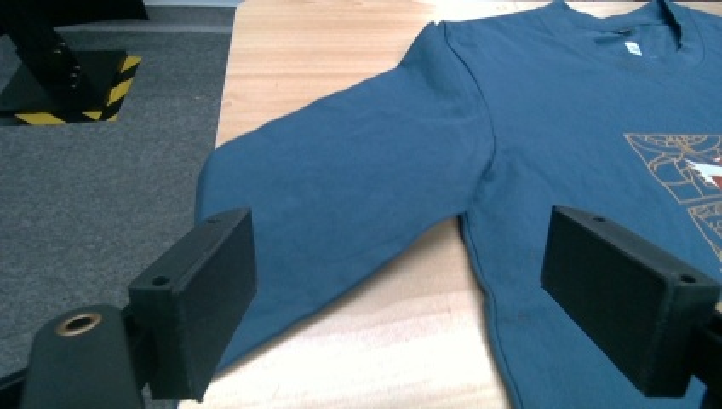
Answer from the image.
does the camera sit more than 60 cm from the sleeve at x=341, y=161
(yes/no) No.
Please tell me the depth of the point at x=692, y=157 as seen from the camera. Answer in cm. 28.8 cm, roughly.
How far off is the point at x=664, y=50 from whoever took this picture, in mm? About 381 mm.
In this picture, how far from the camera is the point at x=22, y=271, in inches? 32.0 in from the camera.
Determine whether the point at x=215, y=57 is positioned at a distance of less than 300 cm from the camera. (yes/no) Yes.
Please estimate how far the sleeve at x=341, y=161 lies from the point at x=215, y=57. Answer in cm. That's roughly 124.6 cm.
